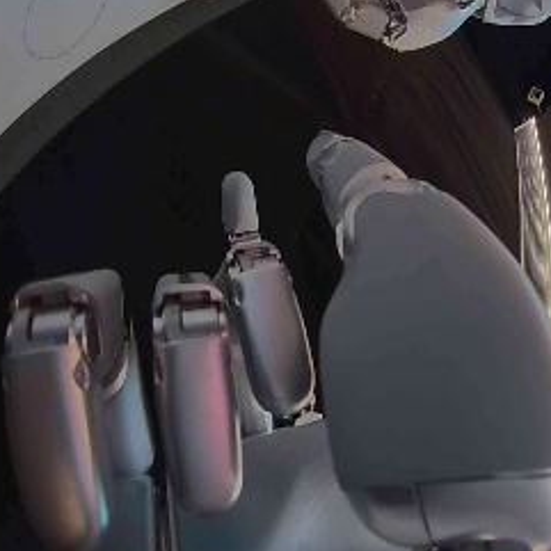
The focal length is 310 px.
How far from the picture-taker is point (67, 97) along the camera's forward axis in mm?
217

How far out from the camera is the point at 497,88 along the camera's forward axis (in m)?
2.141

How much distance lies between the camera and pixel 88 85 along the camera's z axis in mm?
229

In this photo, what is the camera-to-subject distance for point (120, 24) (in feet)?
0.658

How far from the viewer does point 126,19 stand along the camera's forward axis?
0.204 m

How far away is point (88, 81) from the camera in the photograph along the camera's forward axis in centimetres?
22.8
